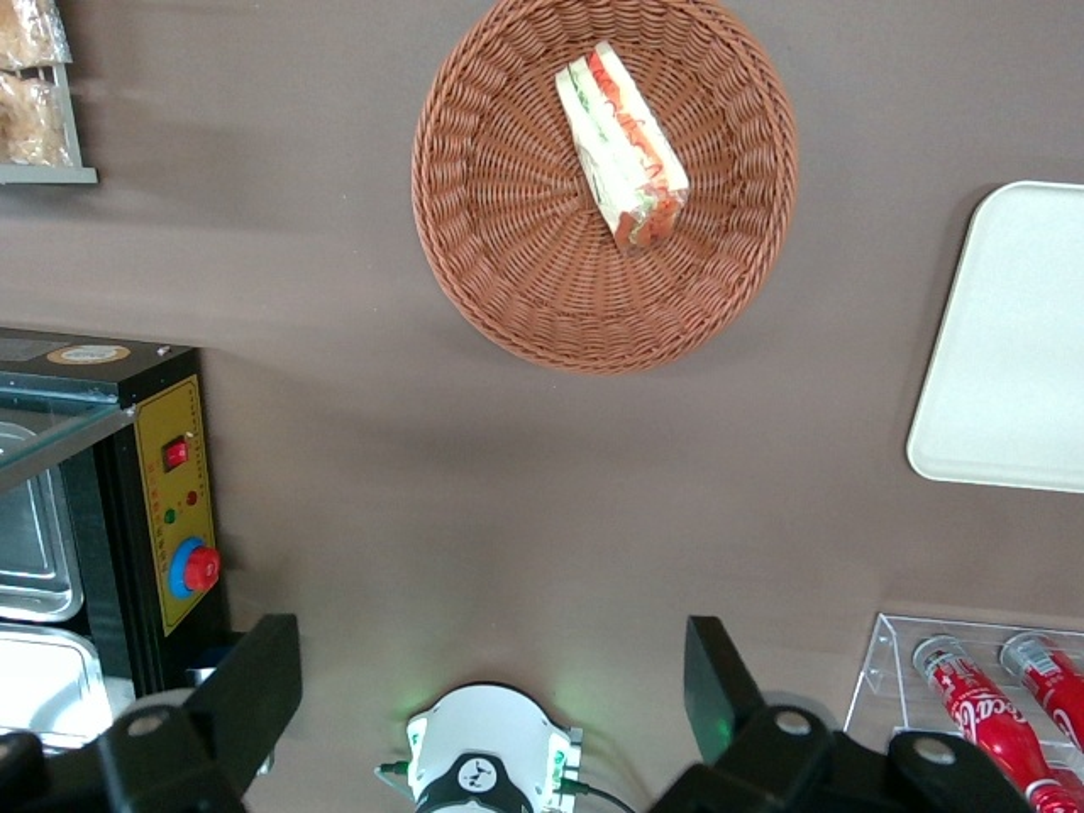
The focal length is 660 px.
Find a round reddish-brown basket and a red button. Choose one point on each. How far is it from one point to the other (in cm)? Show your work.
Round reddish-brown basket: pixel (493, 222), depth ≈ 55.6 cm
Red button: pixel (176, 454), depth ≈ 59.5 cm
Difference in the image plane ≈ 35.3 cm
Depth difference = 59.5 - 55.6 = 3.9 cm
Total distance = sqrt(difference in the image plane^2 + depth difference^2) = sqrt(35.3^2 + 3.9^2) = 35.5 cm
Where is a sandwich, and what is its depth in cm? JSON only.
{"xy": [622, 146], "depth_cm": 44.5}
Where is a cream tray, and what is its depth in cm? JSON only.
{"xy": [1017, 339], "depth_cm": 57.1}
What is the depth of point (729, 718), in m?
0.11
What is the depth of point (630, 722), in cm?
74.7
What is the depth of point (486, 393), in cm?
62.2
